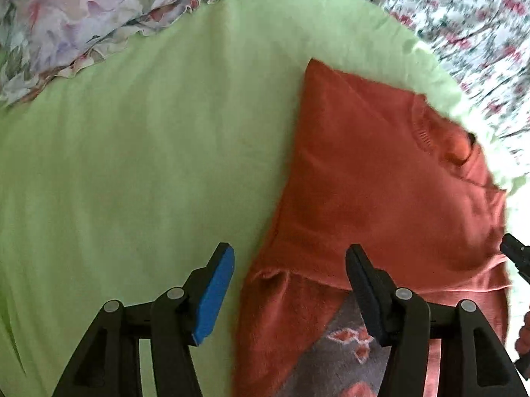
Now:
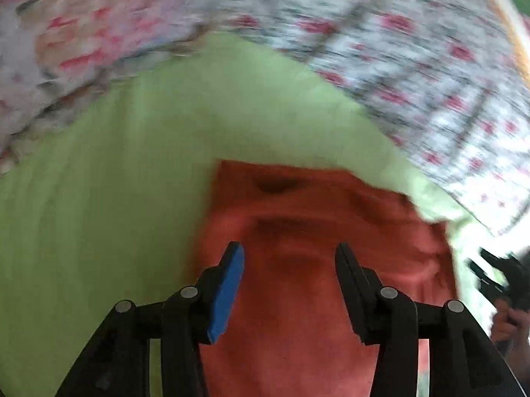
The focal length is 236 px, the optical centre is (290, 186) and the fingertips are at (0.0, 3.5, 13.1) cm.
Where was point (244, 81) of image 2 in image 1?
[325, 10]
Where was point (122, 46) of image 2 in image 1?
out of view
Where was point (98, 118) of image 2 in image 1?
[188, 28]
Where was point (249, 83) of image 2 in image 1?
[329, 12]
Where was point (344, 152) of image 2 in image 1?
[416, 82]
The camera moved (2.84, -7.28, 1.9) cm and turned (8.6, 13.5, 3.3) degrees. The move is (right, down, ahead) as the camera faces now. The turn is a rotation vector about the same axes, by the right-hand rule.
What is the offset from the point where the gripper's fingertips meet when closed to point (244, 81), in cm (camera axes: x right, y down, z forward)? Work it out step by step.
Match in image 1: (325, 10)
Lens distortion: too large to triangulate
Estimated depth ≈ 28.4 cm
Right of the camera ≈ -6.1 cm
Down from the camera ≈ -13.7 cm
Offset = (right, down, depth) − fingertips = (-6.1, -13.7, 28.4) − (0.0, 3.5, 13.1) = (-6.1, -17.2, 15.3) cm
Between the fingers? no
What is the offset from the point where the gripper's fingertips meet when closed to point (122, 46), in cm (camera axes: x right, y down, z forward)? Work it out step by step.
Match in image 1: out of view, so can't triangulate
Estimated depth ≈ 17.3 cm
Right of the camera ≈ -18.4 cm
Down from the camera ≈ -15.3 cm
Offset = (right, down, depth) − fingertips = (-18.4, -15.3, 17.3) − (0.0, 3.5, 13.1) = (-18.4, -18.8, 4.2) cm
Between the fingers? no
